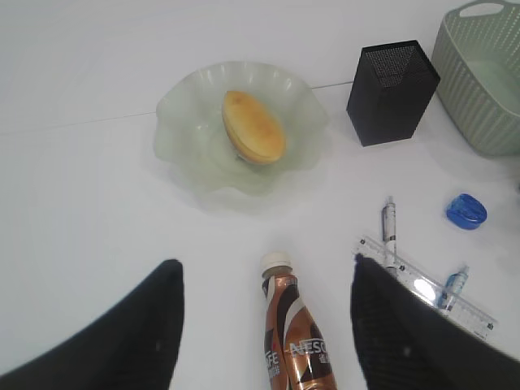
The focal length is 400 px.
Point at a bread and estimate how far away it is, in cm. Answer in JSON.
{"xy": [255, 133], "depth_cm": 48.0}
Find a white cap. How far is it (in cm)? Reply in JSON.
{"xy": [275, 259], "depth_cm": 41.8}
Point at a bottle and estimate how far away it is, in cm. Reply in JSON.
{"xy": [296, 357], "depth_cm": 35.2}
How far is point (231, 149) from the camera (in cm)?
53.9
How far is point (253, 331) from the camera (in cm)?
41.6
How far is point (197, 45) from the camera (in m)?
0.652
